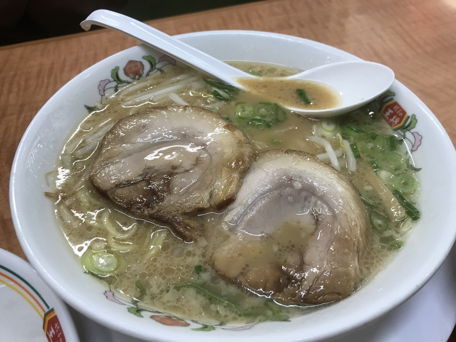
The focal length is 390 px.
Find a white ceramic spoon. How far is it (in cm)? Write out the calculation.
Location: (333, 73)
Endpoints: (80, 23), (386, 89)
Size in pixels = √((386 - 80)² + (89 - 23)²) = 313 px
Real size ≈ 16.7 cm
Depth = focal length × real size / size in pixels = 390 × 16.7 / 313 = 20.8 cm
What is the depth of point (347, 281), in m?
0.142
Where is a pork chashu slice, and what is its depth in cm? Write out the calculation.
Location: (171, 164)
Endpoints: (91, 171), (250, 157)
Size in pixels = √((250 - 91)² + (171 - 157)²) = 160 px
Real size ≈ 7.0 cm
Depth = focal length × real size / size in pixels = 390 × 7.0 / 160 = 17.1 cm
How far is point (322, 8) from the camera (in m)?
0.290
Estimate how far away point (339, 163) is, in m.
0.187
